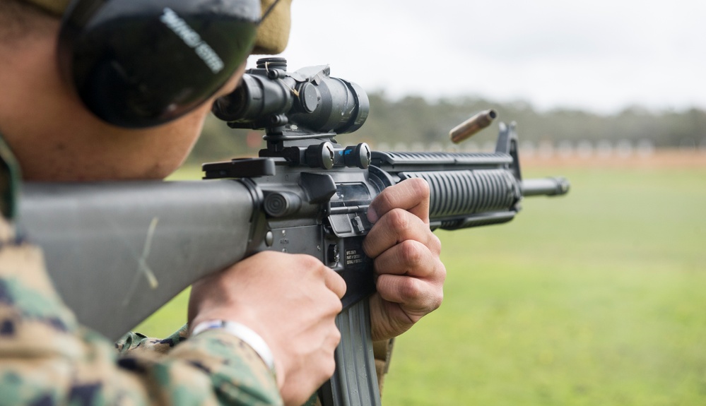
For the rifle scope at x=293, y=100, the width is 1.7 in.
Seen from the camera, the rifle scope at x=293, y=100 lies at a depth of 26.4 in.
